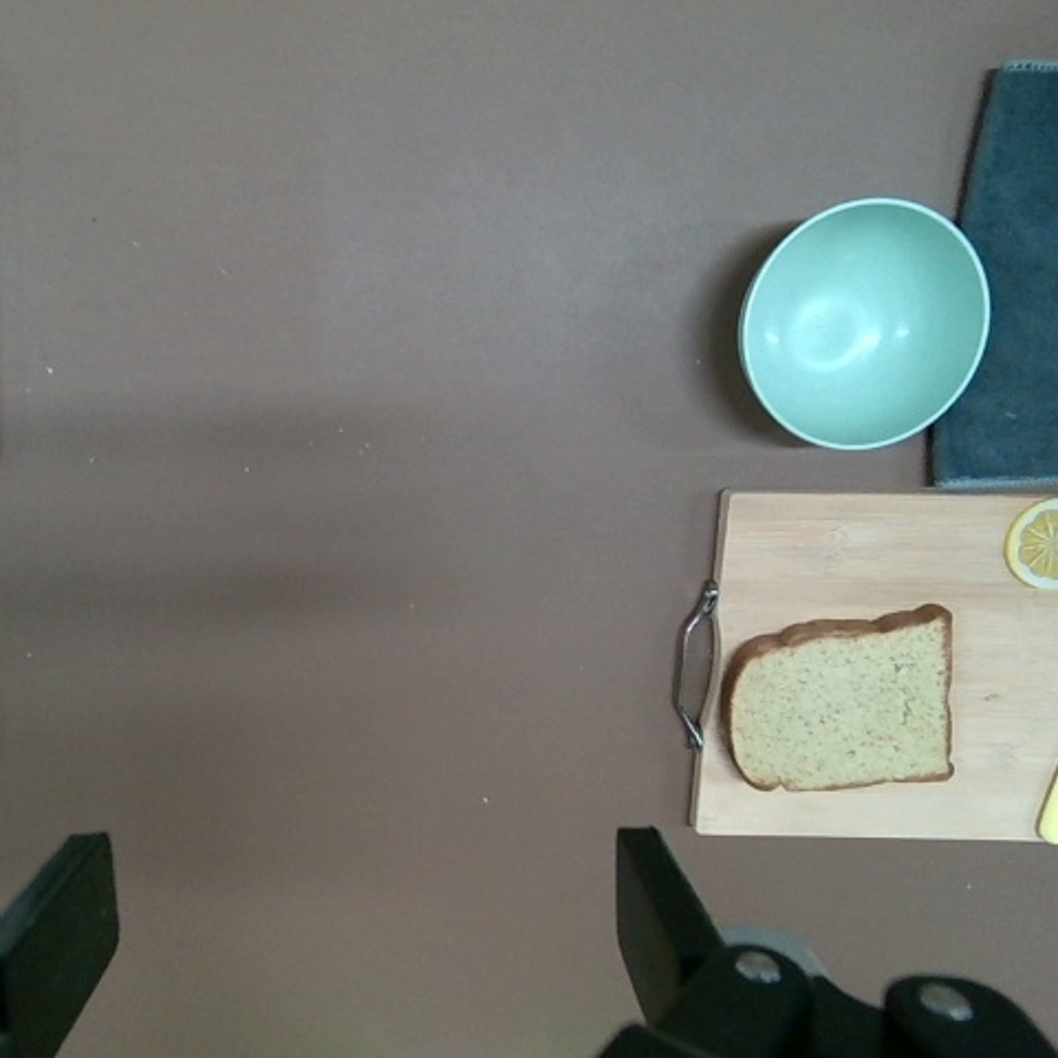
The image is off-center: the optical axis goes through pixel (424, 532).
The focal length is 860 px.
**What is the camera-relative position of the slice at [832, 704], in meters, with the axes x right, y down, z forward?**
(0.259, 0.109, 0.537)

